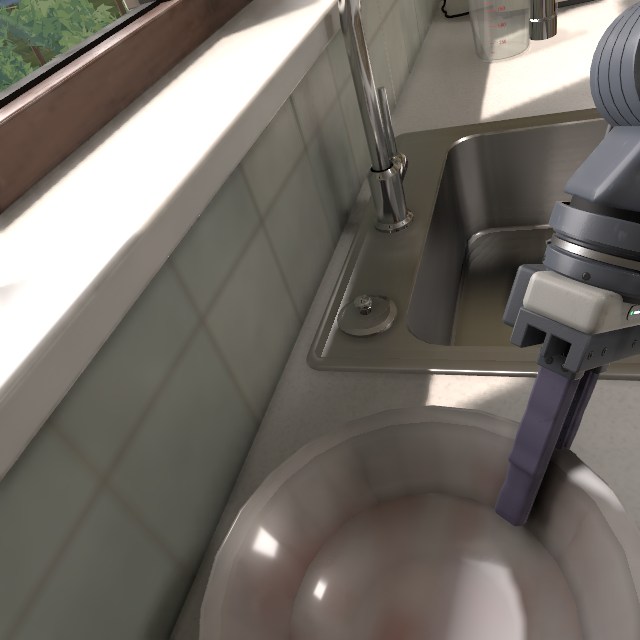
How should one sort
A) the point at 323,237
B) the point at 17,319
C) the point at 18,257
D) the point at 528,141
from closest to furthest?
1. the point at 17,319
2. the point at 18,257
3. the point at 323,237
4. the point at 528,141

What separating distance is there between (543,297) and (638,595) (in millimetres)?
143

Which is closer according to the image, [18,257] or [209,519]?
[18,257]

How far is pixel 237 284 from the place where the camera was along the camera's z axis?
521 mm

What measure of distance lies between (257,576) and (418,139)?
2.504ft

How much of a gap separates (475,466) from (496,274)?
22.89 inches

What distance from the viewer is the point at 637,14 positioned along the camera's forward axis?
0.816 ft

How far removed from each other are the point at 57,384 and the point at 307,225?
0.438 metres

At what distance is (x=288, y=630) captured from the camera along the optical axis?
0.340 meters

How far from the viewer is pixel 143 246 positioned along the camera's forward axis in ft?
1.090

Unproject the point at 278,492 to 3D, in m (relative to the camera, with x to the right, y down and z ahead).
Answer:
(-0.027, 0.112, 0.367)

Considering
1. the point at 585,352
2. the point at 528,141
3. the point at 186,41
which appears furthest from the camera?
the point at 528,141

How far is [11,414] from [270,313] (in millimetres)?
346

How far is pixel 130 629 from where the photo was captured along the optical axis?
0.387 metres

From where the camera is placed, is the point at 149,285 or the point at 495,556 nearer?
the point at 495,556

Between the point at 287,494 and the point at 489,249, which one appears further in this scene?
the point at 489,249

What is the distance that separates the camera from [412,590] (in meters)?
0.356

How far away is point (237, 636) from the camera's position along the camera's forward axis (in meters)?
0.312

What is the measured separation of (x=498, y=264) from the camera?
2.982 ft

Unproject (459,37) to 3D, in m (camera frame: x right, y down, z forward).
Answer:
(0.308, -0.623, 1.250)

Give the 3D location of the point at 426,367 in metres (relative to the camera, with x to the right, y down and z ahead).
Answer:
(0.104, 0.046, 0.552)

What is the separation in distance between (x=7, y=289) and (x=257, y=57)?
1.130ft

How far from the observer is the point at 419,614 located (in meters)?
0.343
